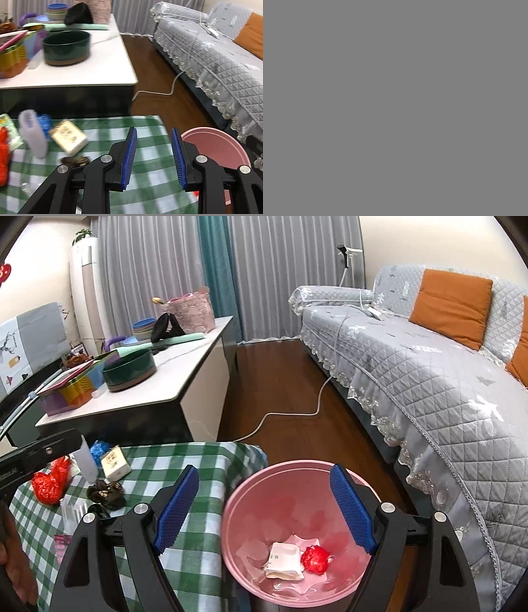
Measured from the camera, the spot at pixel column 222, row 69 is 63 cm away.
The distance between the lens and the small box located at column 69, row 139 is 27 cm.
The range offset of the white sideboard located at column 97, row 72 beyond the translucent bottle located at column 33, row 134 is 11 cm.
